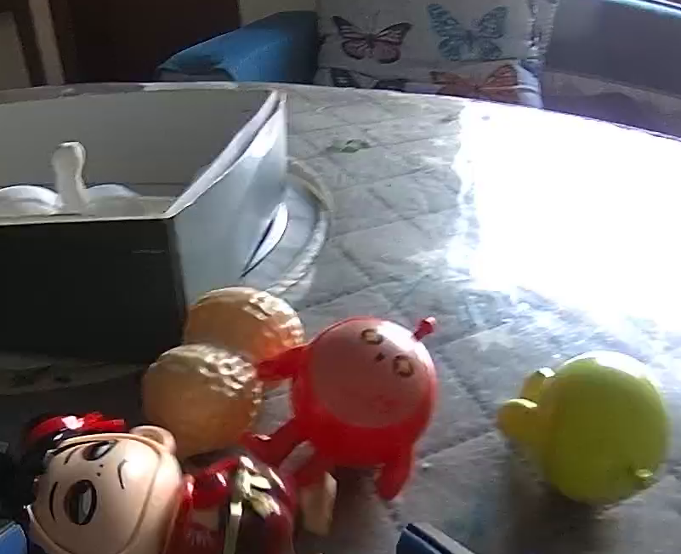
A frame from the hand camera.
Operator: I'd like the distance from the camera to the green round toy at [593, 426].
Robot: around 18.1 cm
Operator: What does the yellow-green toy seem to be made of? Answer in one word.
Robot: Plastic
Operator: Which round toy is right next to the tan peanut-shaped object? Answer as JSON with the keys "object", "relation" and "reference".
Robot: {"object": "red round toy", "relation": "next to", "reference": "tan peanut-shaped object"}
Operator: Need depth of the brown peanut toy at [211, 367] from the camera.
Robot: around 20.7 cm
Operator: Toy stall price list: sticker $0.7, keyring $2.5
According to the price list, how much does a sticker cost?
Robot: A sticker costs $0.7.
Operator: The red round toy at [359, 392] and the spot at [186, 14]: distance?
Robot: around 245.4 cm
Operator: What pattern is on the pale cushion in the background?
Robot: The cushion has a pattern of colourful butterflies.
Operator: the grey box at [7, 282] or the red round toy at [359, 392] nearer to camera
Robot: the red round toy
